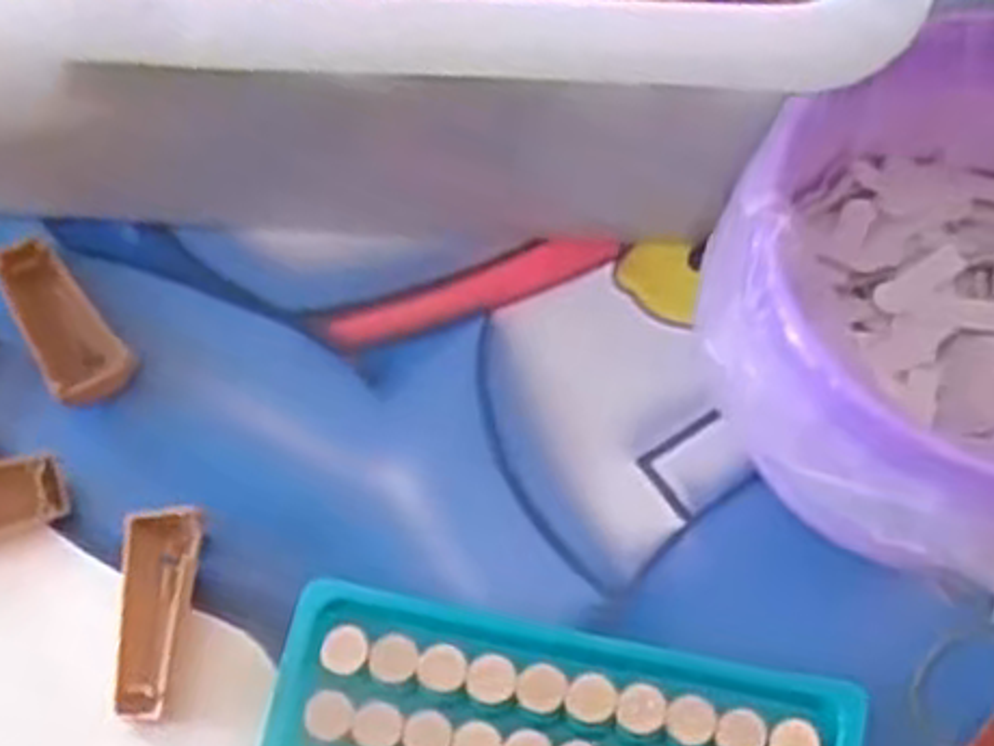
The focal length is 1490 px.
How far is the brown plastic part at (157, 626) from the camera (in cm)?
35.3
